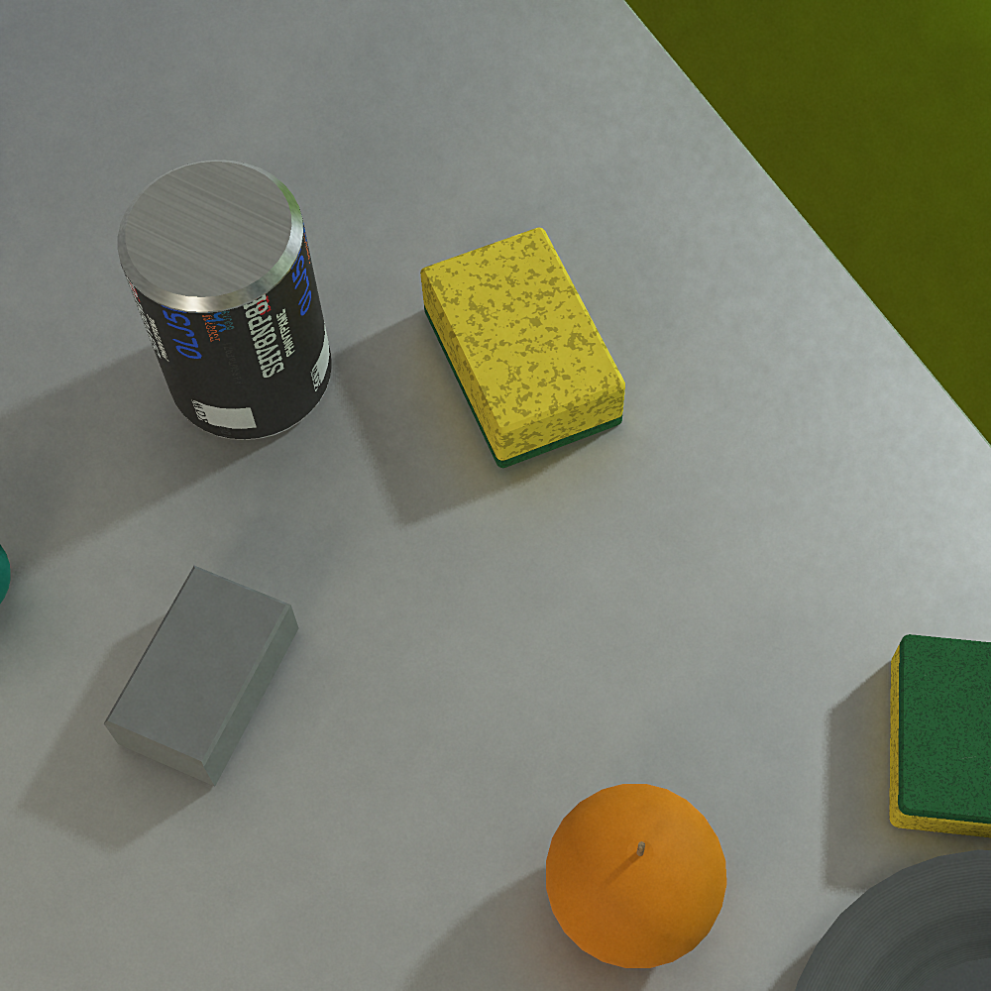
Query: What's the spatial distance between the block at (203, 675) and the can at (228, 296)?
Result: Roughly 14.9 centimetres in a straight line.
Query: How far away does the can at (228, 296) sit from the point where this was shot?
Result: About 63.7 centimetres.
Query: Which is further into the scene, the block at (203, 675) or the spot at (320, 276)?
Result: That would be the spot at (320, 276).
